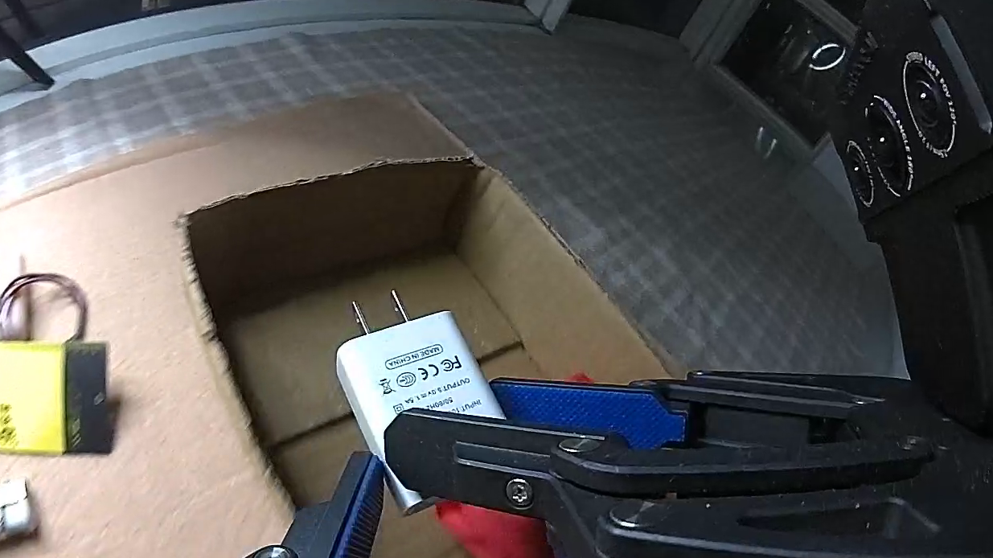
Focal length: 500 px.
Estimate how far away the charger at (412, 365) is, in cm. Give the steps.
Actual size: about 3.5 cm
Endpoints: (345, 395), (466, 343)
Apparent size = sqrt((466 - 345)^2 + (395 - 343)^2) = 132 px
Distance = focal length * actual size / apparent size = 500 * 3.5 / 132 = 13.3 cm
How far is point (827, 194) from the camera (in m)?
0.892
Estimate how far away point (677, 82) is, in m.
0.825
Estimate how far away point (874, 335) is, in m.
0.550
